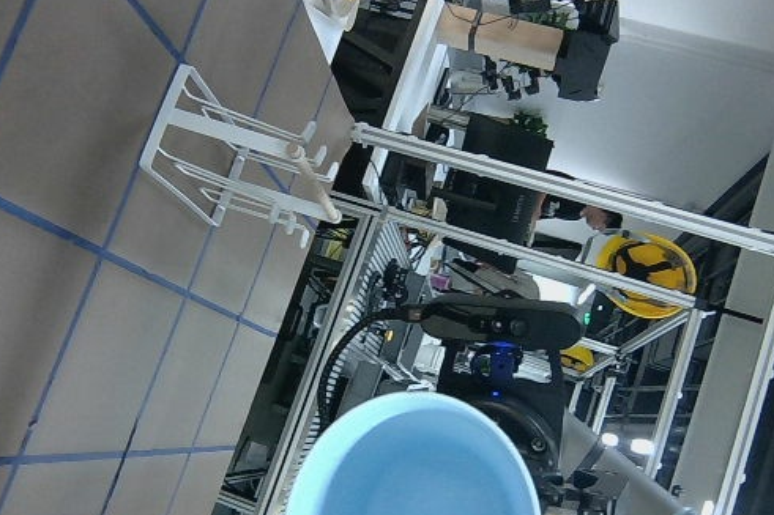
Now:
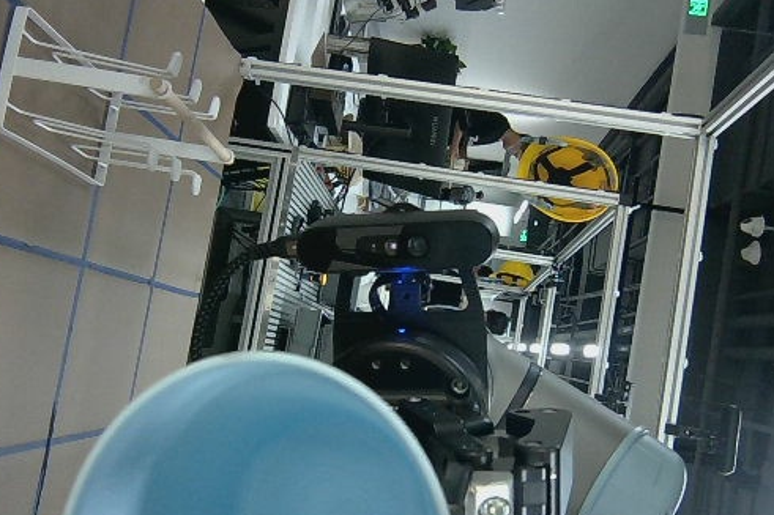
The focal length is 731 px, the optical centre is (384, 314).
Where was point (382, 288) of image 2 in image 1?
moved
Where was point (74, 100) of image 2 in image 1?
[210, 148]
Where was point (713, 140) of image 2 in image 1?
out of view
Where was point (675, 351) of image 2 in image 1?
[733, 465]
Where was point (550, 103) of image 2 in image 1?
[642, 203]
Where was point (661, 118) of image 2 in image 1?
[749, 233]
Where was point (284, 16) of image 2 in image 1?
[394, 84]
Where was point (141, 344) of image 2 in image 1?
[219, 373]
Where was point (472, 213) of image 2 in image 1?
moved
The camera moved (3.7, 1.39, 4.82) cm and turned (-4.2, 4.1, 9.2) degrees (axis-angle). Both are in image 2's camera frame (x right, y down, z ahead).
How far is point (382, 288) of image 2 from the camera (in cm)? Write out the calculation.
In image 1: it moved, so can't triangulate
Estimated depth ~ 33.5 cm
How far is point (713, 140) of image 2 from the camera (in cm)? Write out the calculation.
In image 1: out of view, so can't triangulate
Estimated depth ~ 139.5 cm
